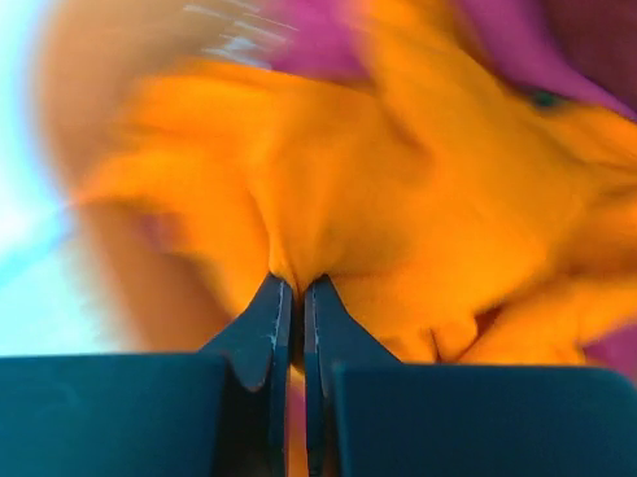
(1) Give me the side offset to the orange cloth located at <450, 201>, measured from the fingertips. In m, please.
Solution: 0.062 m right
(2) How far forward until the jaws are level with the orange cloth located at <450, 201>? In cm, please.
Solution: 6.1 cm
